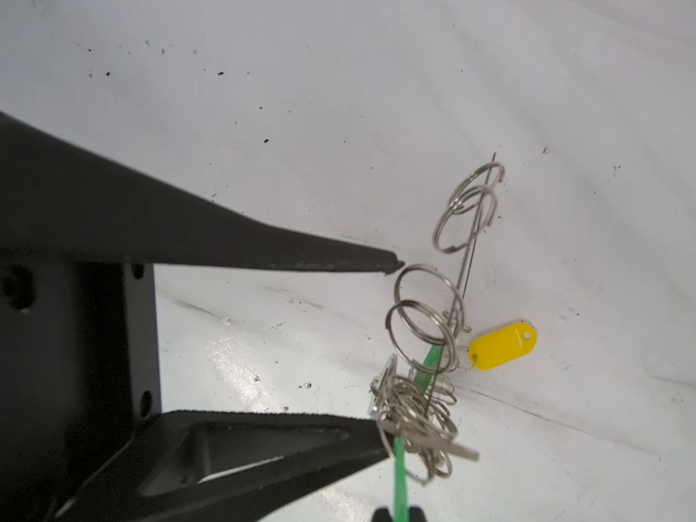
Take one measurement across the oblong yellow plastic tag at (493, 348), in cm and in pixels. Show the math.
Actual size ~ 5.0 cm
Opposite edges: (470, 358), (536, 332)
Size in pixels = sqrt((536 - 470)**2 + (358 - 332)**2) = 71 px
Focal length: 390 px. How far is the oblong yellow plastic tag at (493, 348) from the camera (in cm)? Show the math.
Depth = focal length * actual size / size in pixels = 390 * 5.0 / 71 = 27.5 cm
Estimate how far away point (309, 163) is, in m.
0.28
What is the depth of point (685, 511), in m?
0.27
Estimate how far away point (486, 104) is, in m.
0.27
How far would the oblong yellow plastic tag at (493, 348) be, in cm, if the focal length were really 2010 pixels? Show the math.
Depth = focal length * actual size / size in pixels = 2010 * 5.0 / 71 = 141.5 cm
